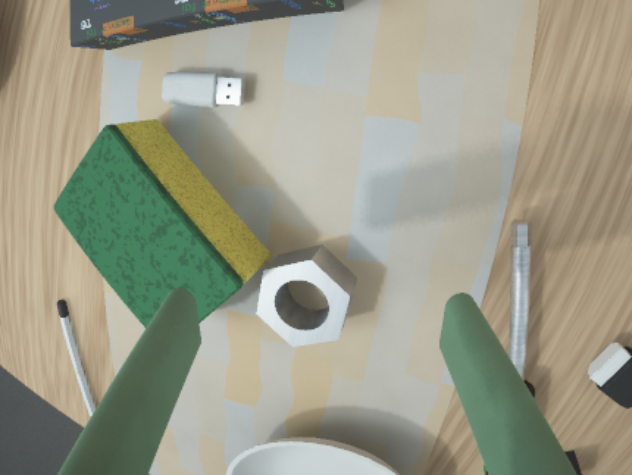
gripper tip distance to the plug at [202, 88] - 114 millimeters
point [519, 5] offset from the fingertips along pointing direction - 56 millimeters
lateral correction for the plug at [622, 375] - 145 millimeters to the right
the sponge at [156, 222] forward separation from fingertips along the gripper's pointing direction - 45 millimeters
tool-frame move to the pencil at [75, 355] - 171 millimeters to the left, 97 millimeters down, 99 millimeters forward
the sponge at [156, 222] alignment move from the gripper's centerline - 67 millimeters to the left, 18 millimeters up
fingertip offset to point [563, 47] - 101 millimeters to the right, 91 millimeters up, 52 millimeters forward
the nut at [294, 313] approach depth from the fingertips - 60 millimeters
